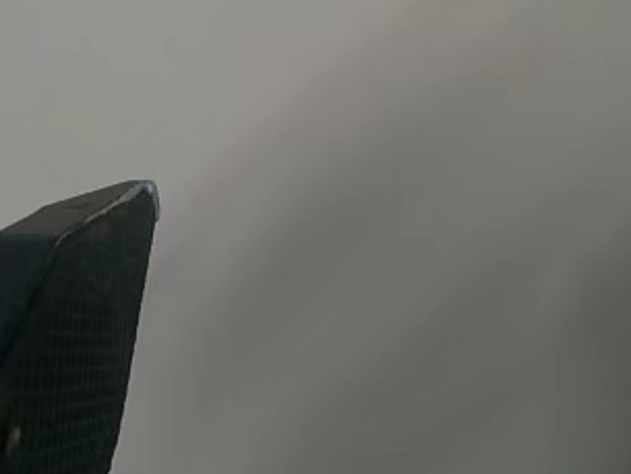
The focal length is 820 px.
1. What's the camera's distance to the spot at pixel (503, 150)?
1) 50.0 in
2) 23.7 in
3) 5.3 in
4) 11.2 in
3
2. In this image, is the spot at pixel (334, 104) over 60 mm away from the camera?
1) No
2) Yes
2
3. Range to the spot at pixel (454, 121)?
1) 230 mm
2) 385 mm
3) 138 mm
3
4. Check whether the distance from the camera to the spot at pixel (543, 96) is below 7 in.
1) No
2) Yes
2
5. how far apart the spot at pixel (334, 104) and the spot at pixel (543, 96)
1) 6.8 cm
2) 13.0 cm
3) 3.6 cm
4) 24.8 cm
3
